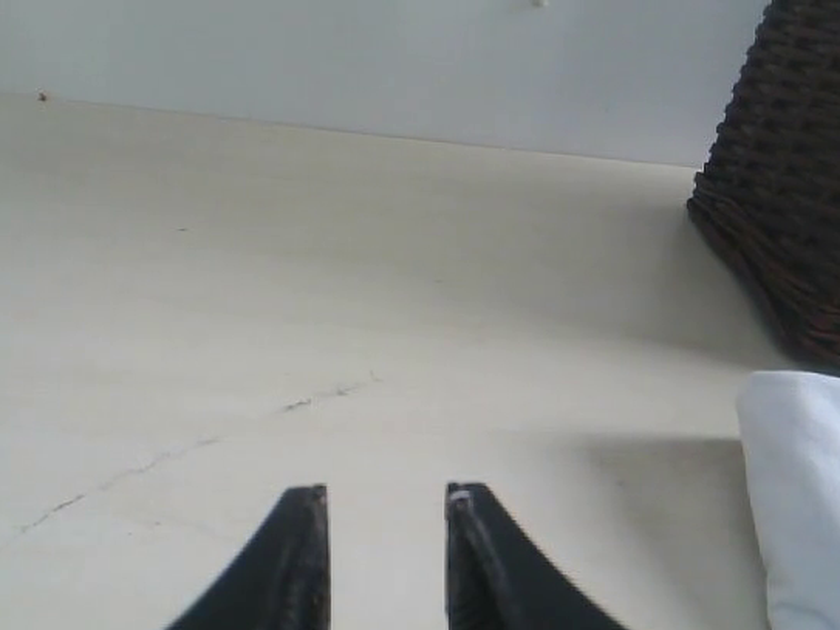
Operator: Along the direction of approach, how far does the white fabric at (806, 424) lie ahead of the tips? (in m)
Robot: 0.193 m.
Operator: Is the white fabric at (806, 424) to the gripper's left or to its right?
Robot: Right.
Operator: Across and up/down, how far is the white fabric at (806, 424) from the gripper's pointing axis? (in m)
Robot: Right by 0.180 m; down by 0.078 m.
